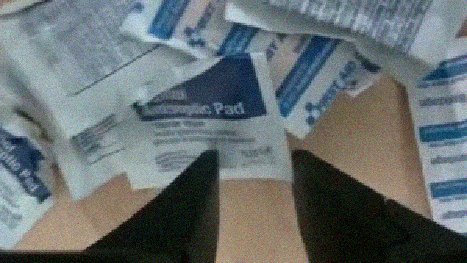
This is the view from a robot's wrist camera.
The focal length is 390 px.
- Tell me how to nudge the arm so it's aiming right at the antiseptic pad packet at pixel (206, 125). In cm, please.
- The planar move that aligns the end effector with the antiseptic pad packet at pixel (206, 125) is 1.6 cm to the left and 1.6 cm up.
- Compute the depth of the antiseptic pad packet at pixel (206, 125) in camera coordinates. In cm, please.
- The antiseptic pad packet at pixel (206, 125) has a depth from the camera of 9.9 cm.
